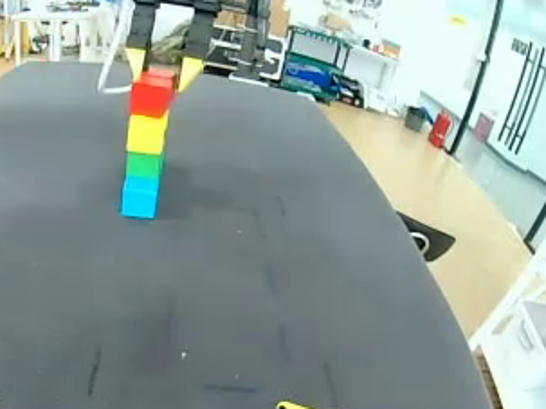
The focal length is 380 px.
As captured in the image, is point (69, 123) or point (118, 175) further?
point (69, 123)

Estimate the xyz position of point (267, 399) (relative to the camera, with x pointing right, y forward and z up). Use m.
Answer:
(0.002, 0.222, -0.122)

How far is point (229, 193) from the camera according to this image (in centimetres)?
41.8

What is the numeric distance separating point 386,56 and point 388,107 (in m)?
0.679

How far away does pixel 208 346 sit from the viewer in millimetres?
240

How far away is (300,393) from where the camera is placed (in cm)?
23.3

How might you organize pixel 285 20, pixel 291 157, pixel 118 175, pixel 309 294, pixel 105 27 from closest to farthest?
pixel 309 294 → pixel 118 175 → pixel 291 157 → pixel 105 27 → pixel 285 20

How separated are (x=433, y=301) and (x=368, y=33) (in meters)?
4.947

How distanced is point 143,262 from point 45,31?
14.167 ft

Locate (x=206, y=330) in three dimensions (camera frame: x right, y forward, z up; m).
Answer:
(-0.045, 0.251, -0.087)

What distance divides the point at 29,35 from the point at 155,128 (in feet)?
14.094

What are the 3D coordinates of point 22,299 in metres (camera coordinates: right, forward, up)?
(-0.171, 0.216, -0.063)

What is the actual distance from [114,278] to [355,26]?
16.513 feet

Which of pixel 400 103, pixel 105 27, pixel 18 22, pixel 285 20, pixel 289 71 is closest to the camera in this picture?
pixel 18 22

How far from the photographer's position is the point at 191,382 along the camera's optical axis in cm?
21.2

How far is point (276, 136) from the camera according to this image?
2.018 feet

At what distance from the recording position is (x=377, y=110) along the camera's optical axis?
4893 millimetres

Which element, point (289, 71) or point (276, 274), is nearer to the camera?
point (276, 274)

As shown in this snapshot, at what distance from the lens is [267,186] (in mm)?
459

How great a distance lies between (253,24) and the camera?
2.563 metres

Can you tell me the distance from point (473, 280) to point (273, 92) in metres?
1.914

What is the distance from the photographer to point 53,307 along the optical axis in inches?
8.72

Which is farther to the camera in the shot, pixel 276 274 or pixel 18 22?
pixel 18 22
